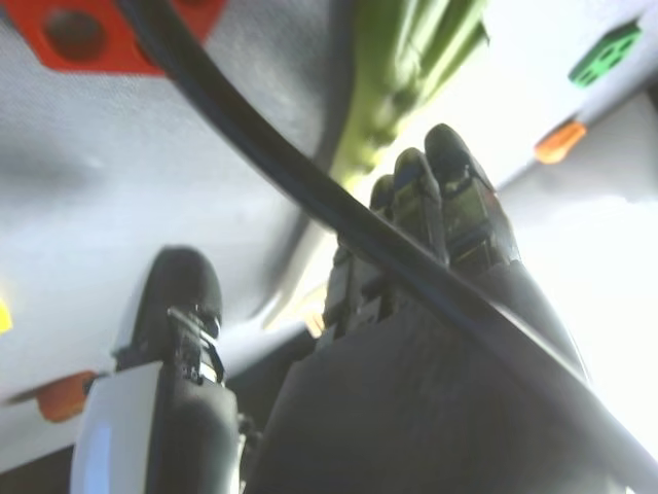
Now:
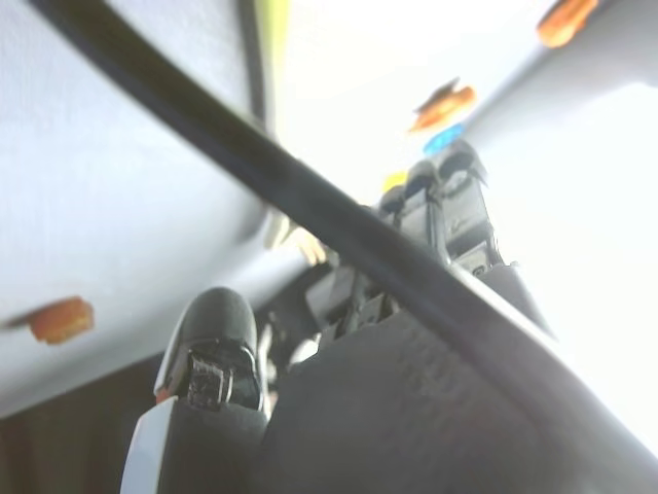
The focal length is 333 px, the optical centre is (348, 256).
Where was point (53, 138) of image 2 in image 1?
[140, 241]
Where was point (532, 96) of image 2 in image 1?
[523, 195]
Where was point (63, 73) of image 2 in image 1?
[174, 194]
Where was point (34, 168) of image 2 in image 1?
[111, 264]
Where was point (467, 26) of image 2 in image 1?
[484, 149]
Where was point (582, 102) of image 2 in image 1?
[568, 205]
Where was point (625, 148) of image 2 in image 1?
[606, 247]
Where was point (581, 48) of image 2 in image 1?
[566, 161]
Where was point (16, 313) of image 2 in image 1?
[24, 387]
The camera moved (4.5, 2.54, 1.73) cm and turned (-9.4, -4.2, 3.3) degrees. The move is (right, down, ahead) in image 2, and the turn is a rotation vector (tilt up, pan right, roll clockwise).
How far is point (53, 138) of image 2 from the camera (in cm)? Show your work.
Same point in image 1: (140, 241)
Lens distortion: small
Without the rotation = (140, 241) rotated by (9.4, 4.2, -3.3) degrees = (167, 198)
Disparity in x = 167 - 53 = 114 px
Pixels from centre = 167 - 348 = -181 px
Depth = (focal length * move right - pixels from centre * move ahead) / disparity = (333 * 4.5 - (-181) * 1.73) / 114 = (1498.5 - (-313.13)) / 114 = 1811.63 / 114 = 15.9 cm
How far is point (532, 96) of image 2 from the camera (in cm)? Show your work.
Same point in image 1: (523, 195)
Lens distortion: small
Without the rotation = (523, 195) rotated by (9.4, 4.2, -3.3) degrees = (559, 120)
Disparity in x = 559 - 532 = 27 px
Pixels from centre = 559 - 348 = 211 px
Depth = (focal length * move right - pixels from centre * move ahead) / disparity = (333 * 4.5 - 211 * 1.73) / 27 = (1498.5 - 365.03) / 27 = 1133.47 / 27 = 42.0 cm
